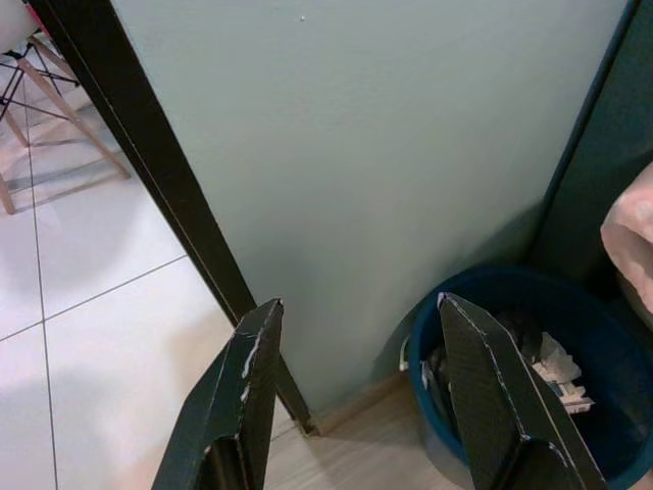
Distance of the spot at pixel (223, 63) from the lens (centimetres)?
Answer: Maybe 23.4 cm.
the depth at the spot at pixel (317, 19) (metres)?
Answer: It's about 0.245 m away.
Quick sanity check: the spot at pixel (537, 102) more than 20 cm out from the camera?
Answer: yes
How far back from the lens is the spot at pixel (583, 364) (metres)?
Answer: Somewhere near 0.620 m.
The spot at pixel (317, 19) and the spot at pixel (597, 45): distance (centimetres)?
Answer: About 32.6 cm, straight-line.
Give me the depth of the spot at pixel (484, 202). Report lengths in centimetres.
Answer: About 51.8 cm.
